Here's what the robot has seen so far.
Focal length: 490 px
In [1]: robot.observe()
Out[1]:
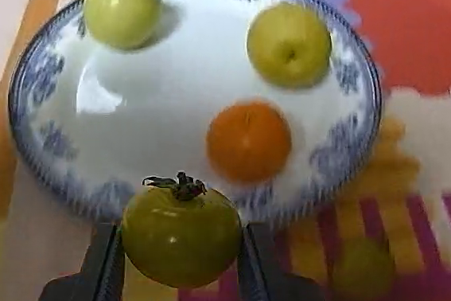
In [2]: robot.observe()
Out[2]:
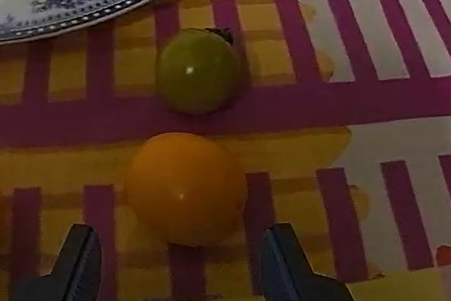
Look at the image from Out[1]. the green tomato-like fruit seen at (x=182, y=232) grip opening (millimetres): 29
